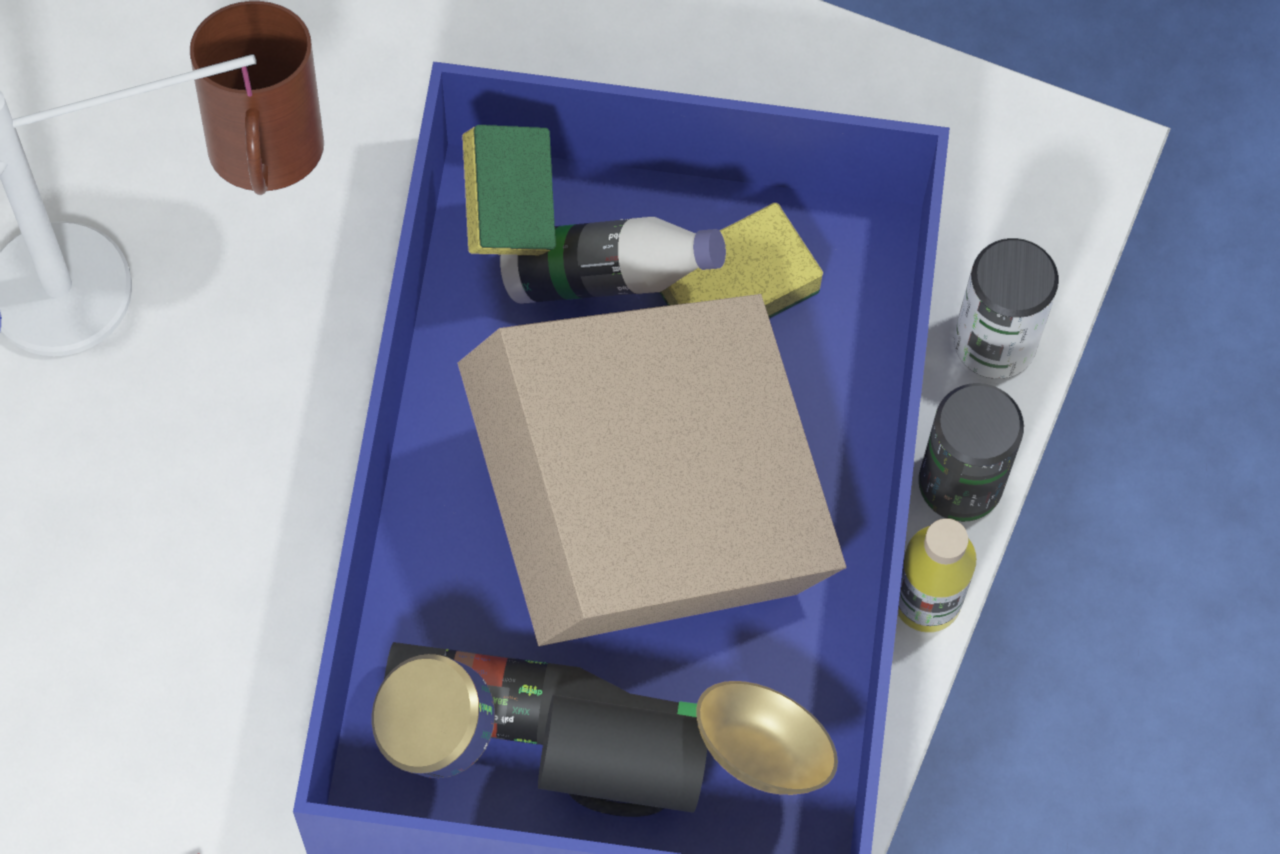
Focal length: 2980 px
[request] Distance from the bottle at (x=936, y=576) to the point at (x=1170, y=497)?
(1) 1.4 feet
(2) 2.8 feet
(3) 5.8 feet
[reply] 2
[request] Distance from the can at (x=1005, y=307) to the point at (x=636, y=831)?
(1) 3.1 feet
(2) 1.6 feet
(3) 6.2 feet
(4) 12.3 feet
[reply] 2
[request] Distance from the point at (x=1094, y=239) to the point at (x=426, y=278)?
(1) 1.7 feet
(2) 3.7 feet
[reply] 1
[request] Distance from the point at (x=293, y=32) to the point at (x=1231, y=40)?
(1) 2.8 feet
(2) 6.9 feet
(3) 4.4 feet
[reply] 3
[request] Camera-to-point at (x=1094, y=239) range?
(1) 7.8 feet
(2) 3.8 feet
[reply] 1
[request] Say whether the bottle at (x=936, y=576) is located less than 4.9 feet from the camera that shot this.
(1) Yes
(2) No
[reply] 2
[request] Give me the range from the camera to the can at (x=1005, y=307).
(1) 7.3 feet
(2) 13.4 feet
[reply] 1
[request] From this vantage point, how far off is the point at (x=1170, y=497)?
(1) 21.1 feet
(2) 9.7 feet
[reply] 2
